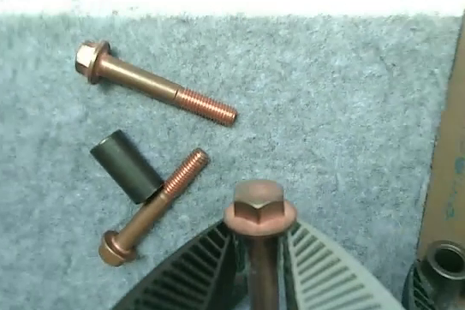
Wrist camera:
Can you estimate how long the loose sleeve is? ~0.034 meters
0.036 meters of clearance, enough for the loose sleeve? yes
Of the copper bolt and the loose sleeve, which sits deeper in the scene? the loose sleeve
